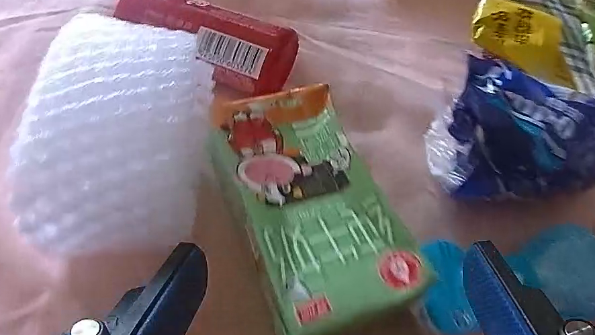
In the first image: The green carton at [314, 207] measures 4.3 cm across.
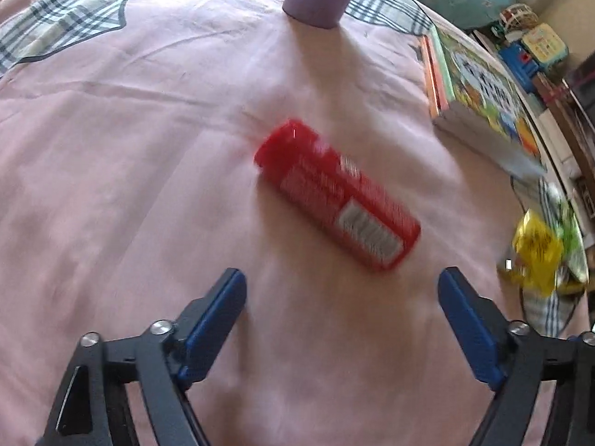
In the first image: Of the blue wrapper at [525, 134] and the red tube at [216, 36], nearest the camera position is the blue wrapper.
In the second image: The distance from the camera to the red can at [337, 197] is 13.2 cm.
